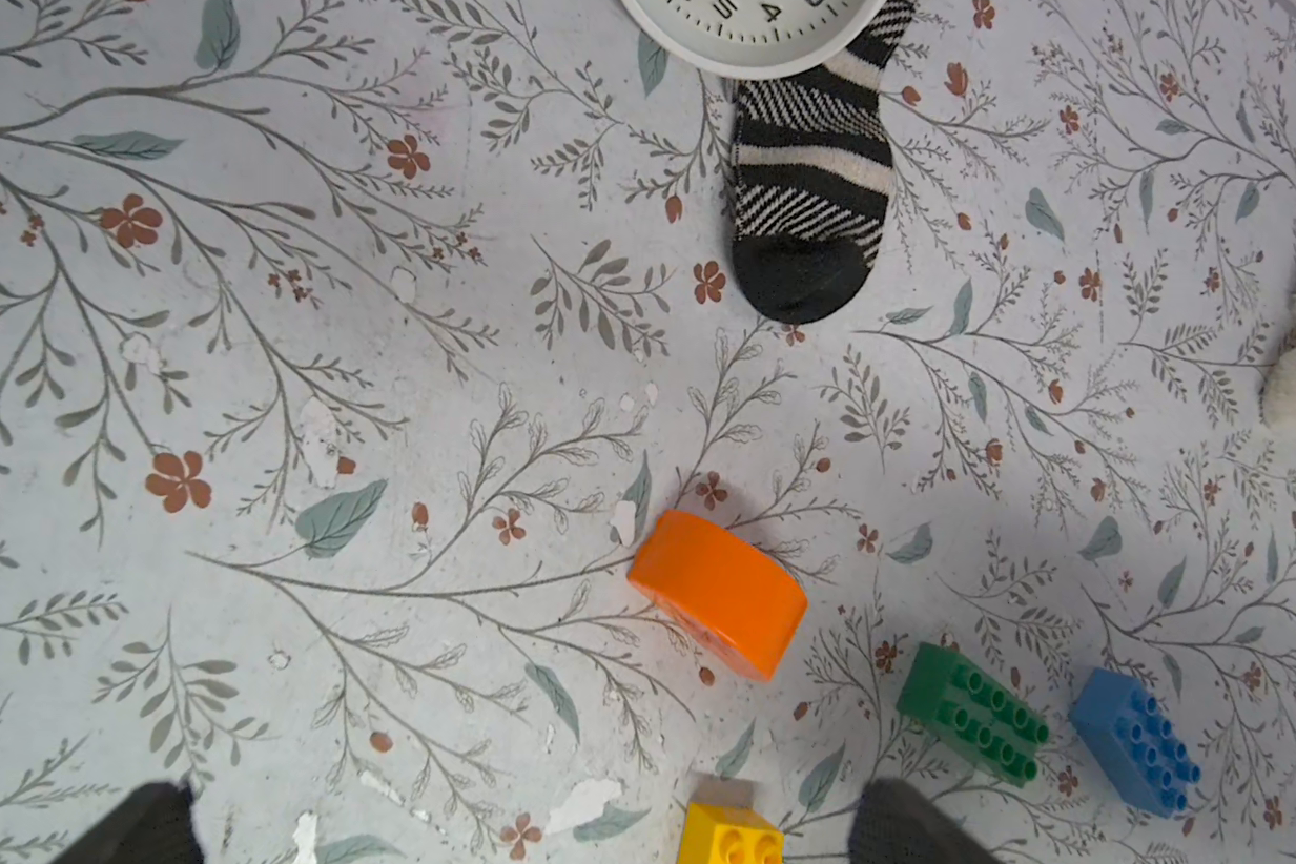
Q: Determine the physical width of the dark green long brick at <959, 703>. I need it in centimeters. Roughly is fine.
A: About 3 cm, judging by the image.
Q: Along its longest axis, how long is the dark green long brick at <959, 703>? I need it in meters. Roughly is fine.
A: I'd say 0.07 m.
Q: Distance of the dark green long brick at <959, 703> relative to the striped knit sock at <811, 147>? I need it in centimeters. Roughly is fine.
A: I'd say 23 cm.
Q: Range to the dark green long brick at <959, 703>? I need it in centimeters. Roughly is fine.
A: It's about 30 cm away.
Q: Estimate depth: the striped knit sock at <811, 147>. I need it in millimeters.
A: Its depth is about 290 mm.
